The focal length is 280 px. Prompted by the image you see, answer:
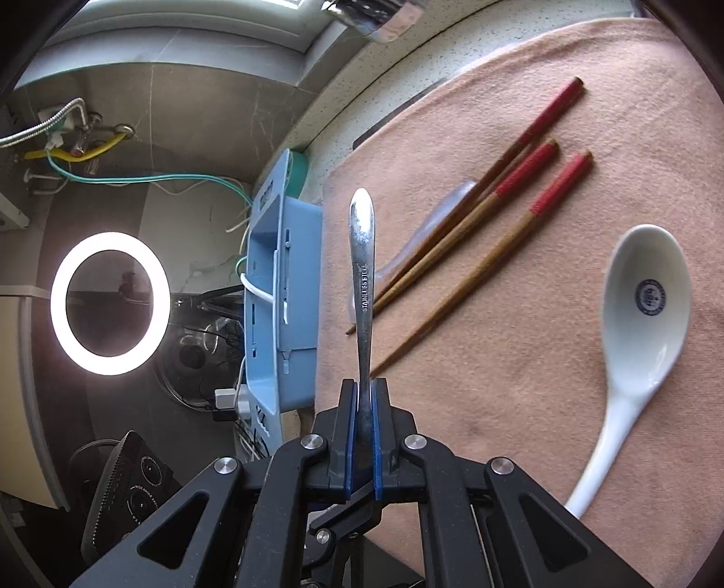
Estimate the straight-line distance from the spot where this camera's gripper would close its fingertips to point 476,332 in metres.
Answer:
0.070

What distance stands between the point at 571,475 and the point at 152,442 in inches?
38.25

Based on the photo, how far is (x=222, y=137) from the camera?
41.3 cm

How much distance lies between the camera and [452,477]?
2.45 inches

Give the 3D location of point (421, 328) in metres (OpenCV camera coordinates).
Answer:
(0.037, 0.009, 0.178)

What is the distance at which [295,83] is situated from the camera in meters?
0.313

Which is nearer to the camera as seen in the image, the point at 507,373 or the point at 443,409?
the point at 507,373

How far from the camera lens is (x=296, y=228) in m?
0.301

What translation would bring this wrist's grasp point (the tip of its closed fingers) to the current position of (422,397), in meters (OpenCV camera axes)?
(0.039, 0.020, 0.050)

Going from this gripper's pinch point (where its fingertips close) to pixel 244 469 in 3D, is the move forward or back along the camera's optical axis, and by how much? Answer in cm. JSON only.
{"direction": "back", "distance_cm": 5.9}

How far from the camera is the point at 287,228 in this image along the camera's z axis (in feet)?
0.961

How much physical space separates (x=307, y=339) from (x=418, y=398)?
0.527 ft

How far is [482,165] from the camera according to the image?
14.1 cm

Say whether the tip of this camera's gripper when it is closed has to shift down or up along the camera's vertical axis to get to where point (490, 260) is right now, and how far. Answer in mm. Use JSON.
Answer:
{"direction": "up", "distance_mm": 66}

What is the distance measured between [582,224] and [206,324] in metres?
0.833

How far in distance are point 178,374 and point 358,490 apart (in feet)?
2.425

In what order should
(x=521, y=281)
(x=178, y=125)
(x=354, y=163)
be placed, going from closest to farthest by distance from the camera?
(x=521, y=281) → (x=354, y=163) → (x=178, y=125)

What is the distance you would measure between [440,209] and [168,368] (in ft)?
2.574

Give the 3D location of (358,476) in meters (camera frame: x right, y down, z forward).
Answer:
(-0.002, 0.078, 0.118)

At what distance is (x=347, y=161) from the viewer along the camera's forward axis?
0.857ft

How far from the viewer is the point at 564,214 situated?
0.103 m

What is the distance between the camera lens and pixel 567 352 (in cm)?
10.3

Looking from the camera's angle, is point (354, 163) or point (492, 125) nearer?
point (492, 125)

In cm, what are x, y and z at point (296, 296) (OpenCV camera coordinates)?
(-7.4, -2.0, 29.9)

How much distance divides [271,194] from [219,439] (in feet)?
2.547

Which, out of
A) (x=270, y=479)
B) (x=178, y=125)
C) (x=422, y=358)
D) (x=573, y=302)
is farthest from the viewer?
(x=178, y=125)

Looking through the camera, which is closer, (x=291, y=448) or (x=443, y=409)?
(x=291, y=448)
